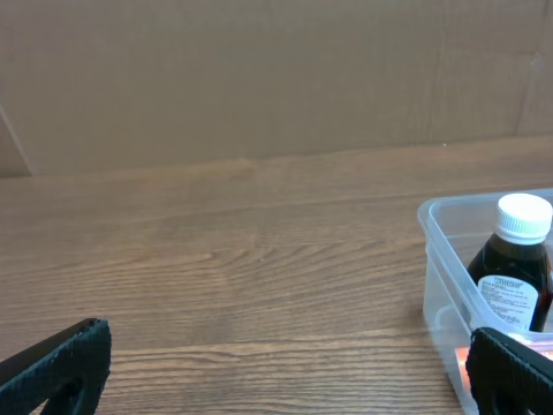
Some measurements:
Query: Compare the depth of the spot at pixel (254, 102) and the spot at pixel (133, 334); which is closer to the camera?
Result: the spot at pixel (133, 334)
Query: How far back from the lens is the spot at pixel (339, 294)?
Result: 335 mm
Query: How far back from the lens is the spot at pixel (538, 347)?
Result: 166 mm
